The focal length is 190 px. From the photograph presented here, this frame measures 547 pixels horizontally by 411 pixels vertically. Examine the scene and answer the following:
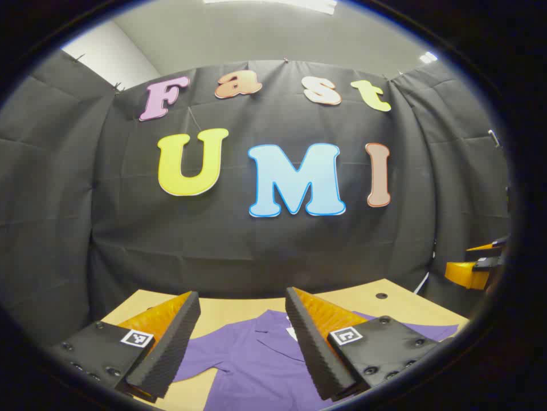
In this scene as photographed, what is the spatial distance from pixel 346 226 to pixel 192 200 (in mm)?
671

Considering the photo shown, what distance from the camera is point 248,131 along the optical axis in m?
0.781

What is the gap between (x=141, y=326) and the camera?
2.46 inches

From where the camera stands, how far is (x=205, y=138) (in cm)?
75.6

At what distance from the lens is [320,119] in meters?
0.801

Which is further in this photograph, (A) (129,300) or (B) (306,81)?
(B) (306,81)

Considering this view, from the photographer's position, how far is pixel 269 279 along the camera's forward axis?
692mm

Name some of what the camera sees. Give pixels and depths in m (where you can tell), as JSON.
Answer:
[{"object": "purple collared shirt", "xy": [248, 354]}, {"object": "wooden table", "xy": [231, 311], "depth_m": 0.534}]

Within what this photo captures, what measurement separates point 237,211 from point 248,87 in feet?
2.798

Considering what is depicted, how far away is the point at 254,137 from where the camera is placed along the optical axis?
777 mm

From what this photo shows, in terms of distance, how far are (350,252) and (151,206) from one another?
94.0 centimetres

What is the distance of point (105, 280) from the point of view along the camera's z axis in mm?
627

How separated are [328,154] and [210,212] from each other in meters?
0.579

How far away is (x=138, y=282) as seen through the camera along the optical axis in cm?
65.7

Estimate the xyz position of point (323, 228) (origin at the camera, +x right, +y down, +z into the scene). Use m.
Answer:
(0.209, 0.104, 0.726)

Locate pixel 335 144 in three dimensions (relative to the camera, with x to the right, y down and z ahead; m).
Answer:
(0.300, -0.318, 0.773)

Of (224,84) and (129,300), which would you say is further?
(224,84)
